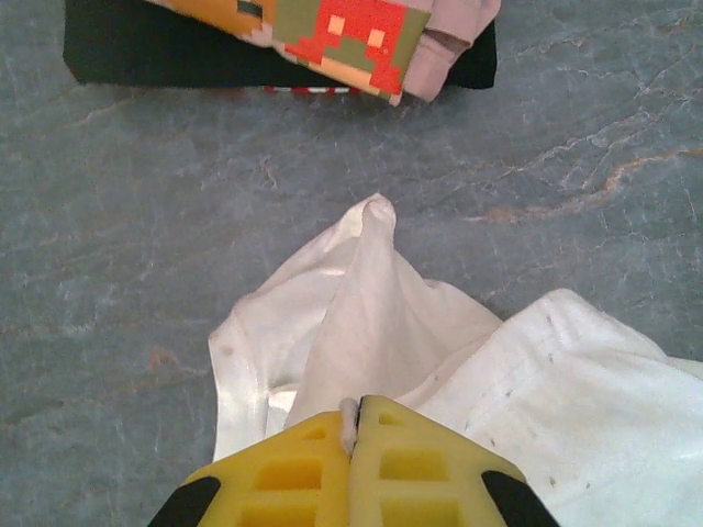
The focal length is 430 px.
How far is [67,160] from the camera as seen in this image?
0.293 meters

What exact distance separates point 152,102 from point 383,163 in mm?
165

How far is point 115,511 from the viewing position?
0.269 metres

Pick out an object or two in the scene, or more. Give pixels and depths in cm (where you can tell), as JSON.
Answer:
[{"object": "off-white t-shirt", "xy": [374, 318]}, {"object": "folded black t-shirt", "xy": [133, 49], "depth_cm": 25.2}]

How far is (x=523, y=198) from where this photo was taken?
0.279 m

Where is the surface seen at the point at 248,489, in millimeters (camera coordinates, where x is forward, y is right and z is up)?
(63, -14, -33)

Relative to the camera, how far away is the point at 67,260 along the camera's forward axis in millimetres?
286

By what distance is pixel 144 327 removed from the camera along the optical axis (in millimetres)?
280

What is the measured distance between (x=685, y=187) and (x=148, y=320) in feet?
1.174

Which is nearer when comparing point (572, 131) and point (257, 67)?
point (257, 67)

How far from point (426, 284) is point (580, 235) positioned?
0.344 ft

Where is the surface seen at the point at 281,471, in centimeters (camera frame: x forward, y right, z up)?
(7.0, -1.1, -3.4)

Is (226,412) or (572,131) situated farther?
(572,131)

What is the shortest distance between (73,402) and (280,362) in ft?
0.464

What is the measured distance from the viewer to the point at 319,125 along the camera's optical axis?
28.9cm

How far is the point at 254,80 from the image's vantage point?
26.3 cm

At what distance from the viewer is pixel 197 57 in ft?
0.835
